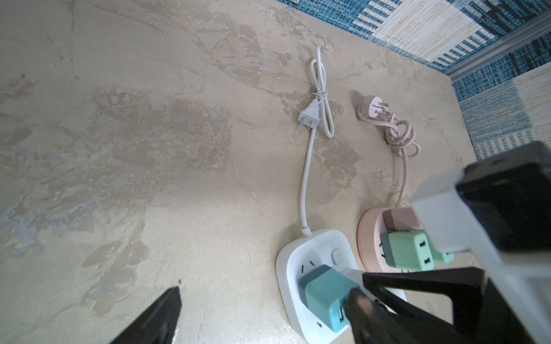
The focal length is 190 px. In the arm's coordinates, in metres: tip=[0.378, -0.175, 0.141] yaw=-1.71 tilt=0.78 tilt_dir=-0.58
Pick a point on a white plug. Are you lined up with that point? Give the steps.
White plug: pixel (308, 117)
Spot straight below the gripper: (215, 242)
Offset right in the image ≈ 0.126 m
Offset up in the image ≈ 0.159 m
Image right, in the arm's axes = (cos(yaw), sin(yaw)) = (cos(-1.71), sin(-1.71)) = (-0.139, -0.990)
Image up, in the arm's axes = (-sin(yaw), cos(yaw)) = (0.990, -0.139)
Move = offset right × image right + offset up × image up = 0.126 × (-0.139, -0.990) + 0.159 × (0.990, -0.139) = (0.140, -0.147) m
Goal = tip + move = (0.378, -0.175) + (0.140, -0.147) = (0.518, -0.322) m
Distance to move = √(0.140² + (-0.147)²) = 0.203 m
Lined up (within 0.02 m)? 0.203 ≥ 0.02, so no
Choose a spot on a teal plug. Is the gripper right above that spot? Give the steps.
Teal plug: pixel (324, 287)
Spot straight below the gripper: (215, 242)
Offset right in the image ≈ 0.091 m
Offset up in the image ≈ -0.035 m
Image right, in the arm's axes = (cos(yaw), sin(yaw)) = (cos(-1.71), sin(-1.71)) = (-0.139, -0.990)
Image up, in the arm's axes = (-sin(yaw), cos(yaw)) = (0.990, -0.139)
Move = offset right × image right + offset up × image up = 0.091 × (-0.139, -0.990) + (-0.035) × (0.990, -0.139) = (-0.047, -0.085) m
Goal = tip + move = (0.378, -0.175) + (-0.047, -0.085) = (0.331, -0.260) m
Distance to move = √((-0.047)² + (-0.085)²) = 0.097 m
Lined up (within 0.02 m)? 0.097 ≥ 0.02, so no
